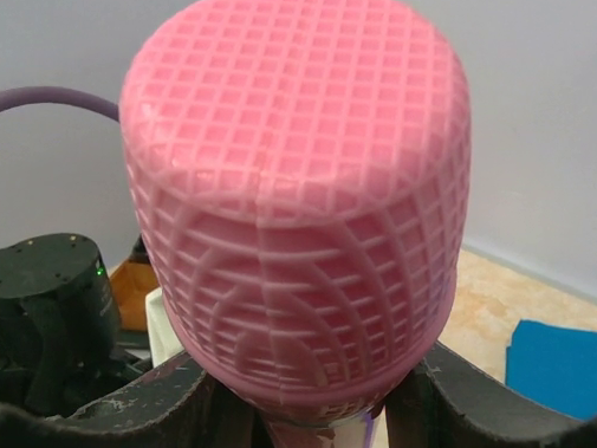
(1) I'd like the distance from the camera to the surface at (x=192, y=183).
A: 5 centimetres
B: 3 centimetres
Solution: A
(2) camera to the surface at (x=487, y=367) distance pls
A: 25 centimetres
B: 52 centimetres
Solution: B
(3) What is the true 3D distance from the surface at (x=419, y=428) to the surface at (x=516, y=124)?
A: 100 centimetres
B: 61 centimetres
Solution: B
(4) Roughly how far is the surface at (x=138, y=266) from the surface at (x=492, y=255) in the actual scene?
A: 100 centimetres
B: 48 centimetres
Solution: B
